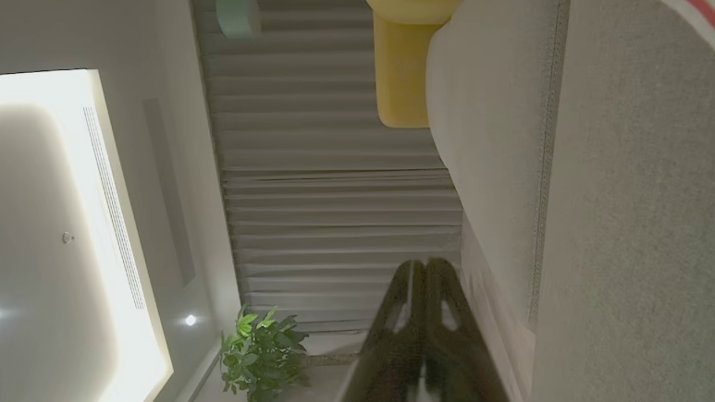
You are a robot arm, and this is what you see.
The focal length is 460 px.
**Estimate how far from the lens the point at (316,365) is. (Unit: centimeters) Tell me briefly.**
The point at (316,365) has a depth from the camera of 351.1 cm.

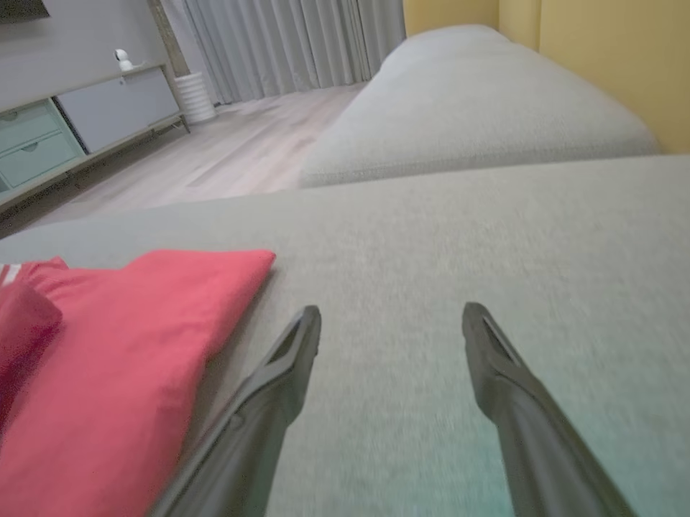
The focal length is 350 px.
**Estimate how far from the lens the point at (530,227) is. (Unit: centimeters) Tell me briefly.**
The point at (530,227) has a depth from the camera of 23.0 cm.

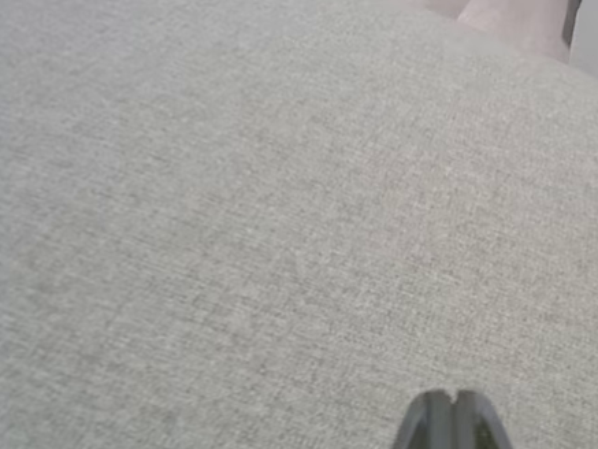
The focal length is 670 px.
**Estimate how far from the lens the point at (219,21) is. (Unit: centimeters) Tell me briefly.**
The point at (219,21) has a depth from the camera of 29.5 cm.

